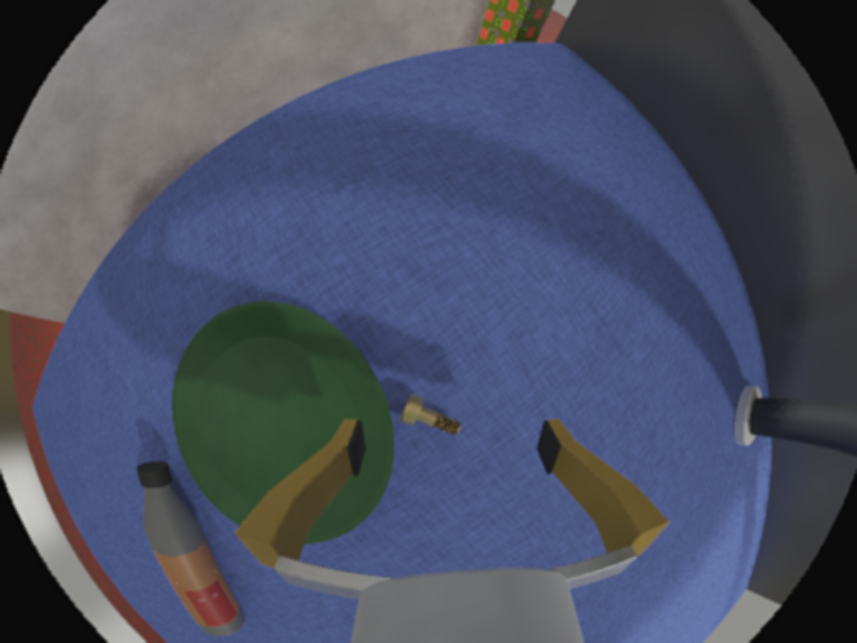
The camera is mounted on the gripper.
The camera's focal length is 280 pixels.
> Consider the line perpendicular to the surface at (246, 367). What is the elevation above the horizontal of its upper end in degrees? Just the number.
90
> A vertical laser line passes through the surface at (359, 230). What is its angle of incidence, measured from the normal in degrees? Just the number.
0
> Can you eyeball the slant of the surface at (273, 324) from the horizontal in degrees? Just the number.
25
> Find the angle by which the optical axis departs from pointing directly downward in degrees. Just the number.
10
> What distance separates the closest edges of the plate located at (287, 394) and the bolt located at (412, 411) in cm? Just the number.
0.4
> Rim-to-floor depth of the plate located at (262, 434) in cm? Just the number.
0.9
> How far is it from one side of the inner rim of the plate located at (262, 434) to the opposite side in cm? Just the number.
16.5
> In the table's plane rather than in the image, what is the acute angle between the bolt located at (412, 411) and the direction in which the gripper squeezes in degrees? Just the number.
24
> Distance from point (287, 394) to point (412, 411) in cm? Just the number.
8.3
